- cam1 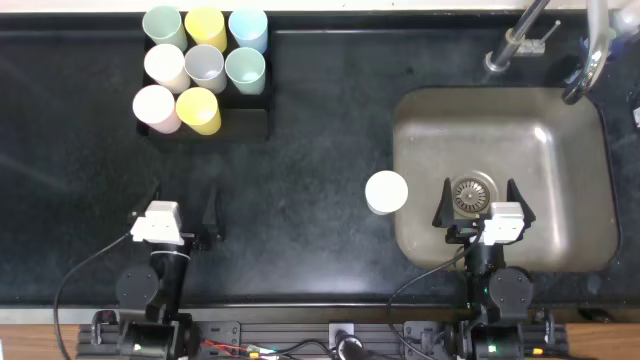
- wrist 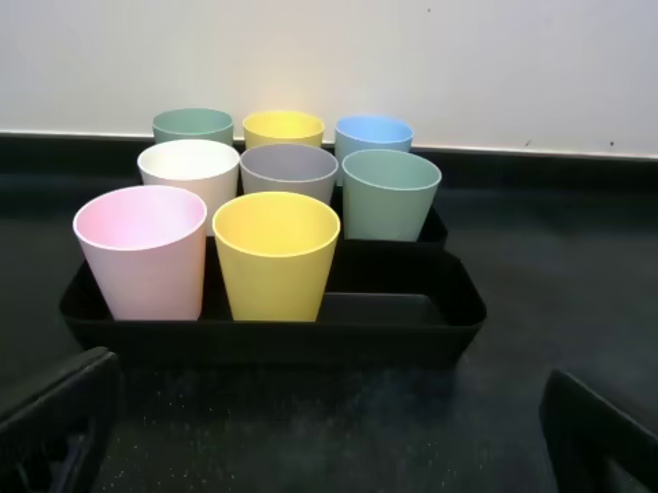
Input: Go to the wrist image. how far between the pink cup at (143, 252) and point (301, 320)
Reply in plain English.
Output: Just about 4.0 inches.
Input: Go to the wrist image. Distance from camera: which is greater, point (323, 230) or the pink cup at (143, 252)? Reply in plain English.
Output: Point (323, 230), it's more distant.
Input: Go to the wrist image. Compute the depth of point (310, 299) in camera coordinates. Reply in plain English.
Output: Around 10.6 inches.
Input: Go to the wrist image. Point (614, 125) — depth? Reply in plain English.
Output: Roughly 19.9 inches from the viewpoint.
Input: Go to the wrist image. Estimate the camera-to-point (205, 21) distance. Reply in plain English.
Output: Roughly 16.7 inches from the viewpoint.
